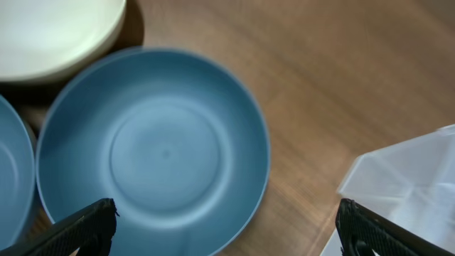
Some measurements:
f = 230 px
What's the distance from the claw tips to the blue bowl near [153, 141]?
=> Around 18.0 cm to the blue bowl near [153, 141].
